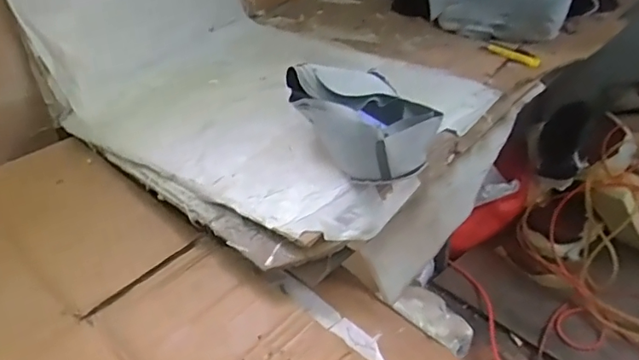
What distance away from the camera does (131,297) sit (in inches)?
32.59

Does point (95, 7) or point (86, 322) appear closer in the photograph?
point (86, 322)

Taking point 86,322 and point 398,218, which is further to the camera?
point 398,218

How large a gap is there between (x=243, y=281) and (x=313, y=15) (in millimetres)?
965

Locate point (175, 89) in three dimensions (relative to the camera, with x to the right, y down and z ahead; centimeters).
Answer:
(-32.2, -20.4, 118.0)

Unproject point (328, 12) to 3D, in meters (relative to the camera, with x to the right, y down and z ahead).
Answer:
(0.026, -0.480, 1.505)

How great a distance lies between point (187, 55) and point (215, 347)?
0.765m

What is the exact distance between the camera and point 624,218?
5.022 feet

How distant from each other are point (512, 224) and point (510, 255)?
10.0 cm

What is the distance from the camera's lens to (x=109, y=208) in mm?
950

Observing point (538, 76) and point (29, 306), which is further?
point (538, 76)

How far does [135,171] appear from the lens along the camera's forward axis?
1.005 metres

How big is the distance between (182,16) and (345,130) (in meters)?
0.680

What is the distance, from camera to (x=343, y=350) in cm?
73.2

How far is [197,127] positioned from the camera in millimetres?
1087

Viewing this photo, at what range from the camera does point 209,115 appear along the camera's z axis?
43.81 inches

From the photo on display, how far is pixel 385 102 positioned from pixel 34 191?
674mm

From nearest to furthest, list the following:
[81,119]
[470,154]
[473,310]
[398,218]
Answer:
[398,218] → [470,154] → [81,119] → [473,310]

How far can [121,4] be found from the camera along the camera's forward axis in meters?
1.219

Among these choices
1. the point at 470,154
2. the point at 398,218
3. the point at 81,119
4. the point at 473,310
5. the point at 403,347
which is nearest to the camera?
the point at 403,347

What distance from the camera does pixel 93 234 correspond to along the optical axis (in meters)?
0.906

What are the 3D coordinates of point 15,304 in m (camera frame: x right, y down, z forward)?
(-0.464, 0.191, 0.804)

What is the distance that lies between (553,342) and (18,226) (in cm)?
130.0
